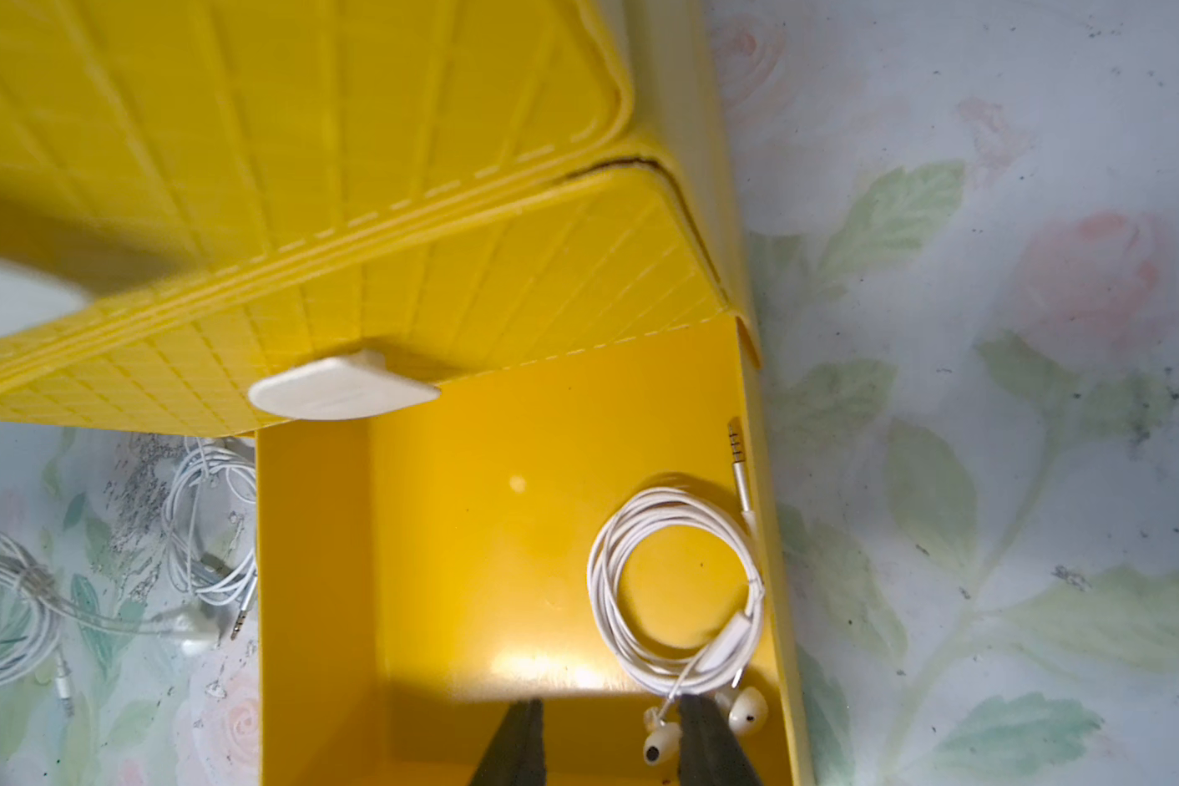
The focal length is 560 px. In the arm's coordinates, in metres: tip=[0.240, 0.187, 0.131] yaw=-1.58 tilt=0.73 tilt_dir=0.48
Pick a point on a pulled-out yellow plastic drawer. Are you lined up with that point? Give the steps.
Pulled-out yellow plastic drawer: at (435, 510)
Going straight down, the gripper lands at: (728, 608)
Gap right in the image ≈ -0.128 m
Gap up in the image ≈ 0.030 m
Image right, in the arm's axes = (cos(yaw), sin(yaw)) = (cos(-1.58), sin(-1.58)) = (-0.009, -1.000)
Image up, in the arm's axes = (-sin(yaw), cos(yaw)) = (1.000, -0.009)
Move = gap right * image right + gap up * image up = -0.128 * (-0.009, -1.000) + 0.030 * (1.000, -0.009) = (0.031, 0.128) m
Target = tip + move = (0.240, 0.187) + (0.031, 0.128) = (0.271, 0.315) m
Length of the move = sqrt(0.031^2 + 0.128^2) = 0.132 m
Lined up (within 0.02 m)? 0.132 >= 0.02, so no
